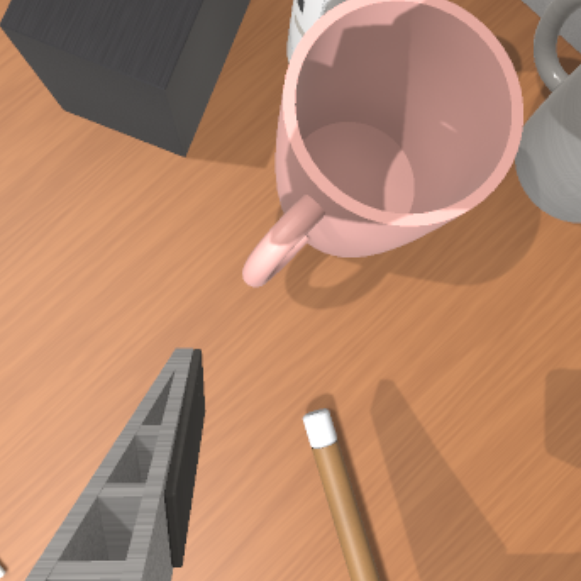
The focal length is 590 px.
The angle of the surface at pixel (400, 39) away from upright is 0°.
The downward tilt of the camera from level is 83°.
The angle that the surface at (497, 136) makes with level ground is 90°.
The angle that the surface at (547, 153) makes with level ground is 86°.
